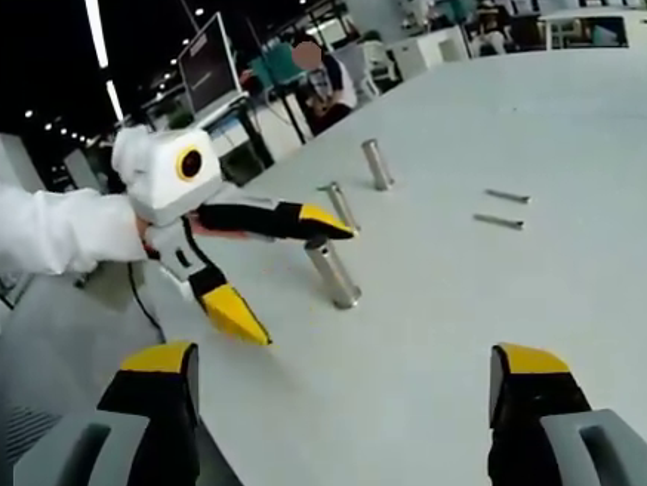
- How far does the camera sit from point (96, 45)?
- roughly 101.9 inches
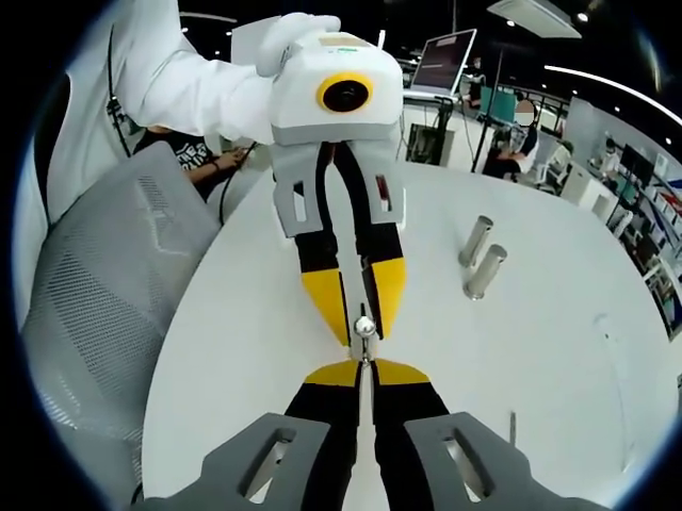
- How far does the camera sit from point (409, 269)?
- roughly 9.8 inches
